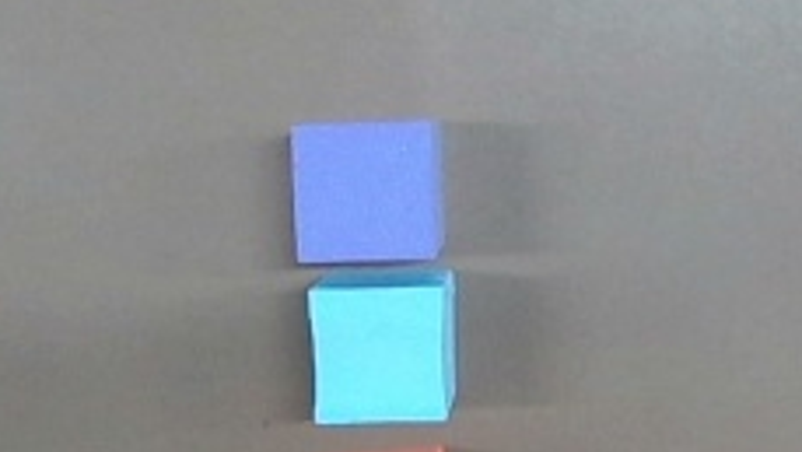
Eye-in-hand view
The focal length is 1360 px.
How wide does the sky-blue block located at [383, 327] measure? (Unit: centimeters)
Approximately 6.2 centimeters.

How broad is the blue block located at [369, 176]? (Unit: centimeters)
Approximately 6.2 centimeters.

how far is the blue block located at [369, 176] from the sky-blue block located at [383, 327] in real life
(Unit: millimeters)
Approximately 67 millimeters.

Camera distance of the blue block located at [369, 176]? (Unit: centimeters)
Approximately 58.7 centimeters.

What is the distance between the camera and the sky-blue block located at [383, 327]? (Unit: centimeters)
Approximately 59.8 centimeters.

